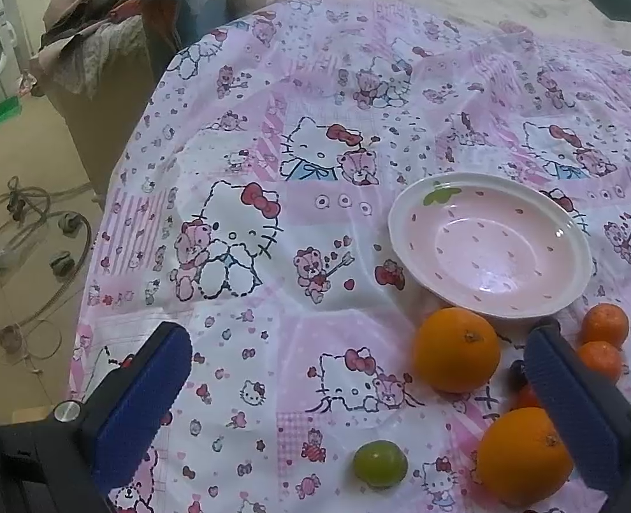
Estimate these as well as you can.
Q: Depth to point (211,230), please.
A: 35.2 centimetres
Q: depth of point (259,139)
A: 43.8 centimetres
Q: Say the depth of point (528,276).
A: 32.8 centimetres
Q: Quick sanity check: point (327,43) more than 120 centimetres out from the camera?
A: No
